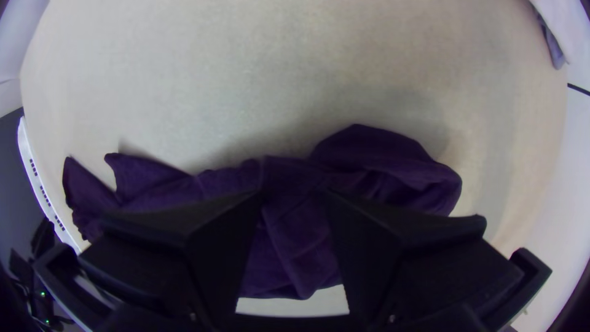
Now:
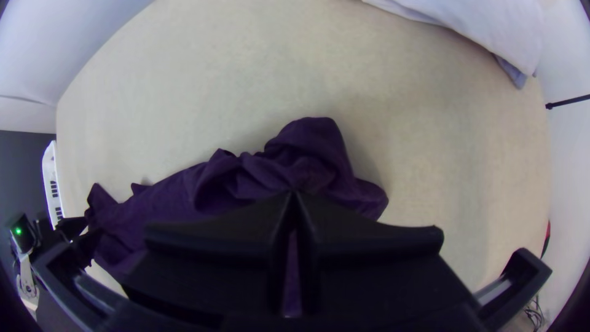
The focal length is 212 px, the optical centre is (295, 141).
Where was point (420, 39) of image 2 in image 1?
out of view
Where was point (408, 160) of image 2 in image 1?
[471, 115]
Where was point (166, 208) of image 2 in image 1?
[158, 181]
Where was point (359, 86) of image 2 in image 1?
[434, 16]
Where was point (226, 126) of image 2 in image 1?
[241, 52]
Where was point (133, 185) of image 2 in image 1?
[109, 158]
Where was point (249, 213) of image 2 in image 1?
on the gripper
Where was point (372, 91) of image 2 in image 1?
[447, 27]
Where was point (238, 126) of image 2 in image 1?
[263, 51]
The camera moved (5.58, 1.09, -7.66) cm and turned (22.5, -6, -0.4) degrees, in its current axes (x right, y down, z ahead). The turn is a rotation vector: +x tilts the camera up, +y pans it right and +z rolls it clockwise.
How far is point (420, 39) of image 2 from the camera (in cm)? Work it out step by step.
In image 1: out of view, so can't triangulate
Depth by eye ~ 19.9 cm
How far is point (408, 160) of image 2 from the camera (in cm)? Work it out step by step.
In image 1: (471, 115)
Lens distortion: too large to triangulate
Depth by eye ~ 19.9 cm
